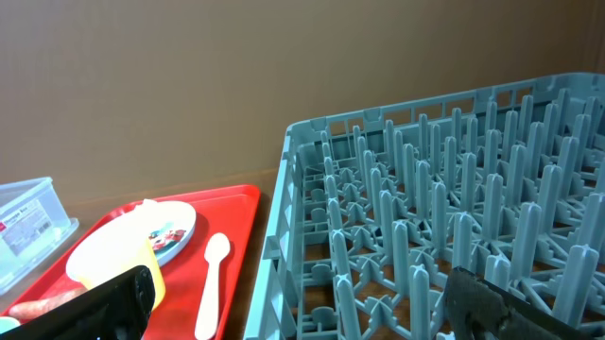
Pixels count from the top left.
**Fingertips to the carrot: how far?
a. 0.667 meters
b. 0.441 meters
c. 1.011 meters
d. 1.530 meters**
b

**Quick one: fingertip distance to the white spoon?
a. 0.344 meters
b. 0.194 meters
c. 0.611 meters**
a

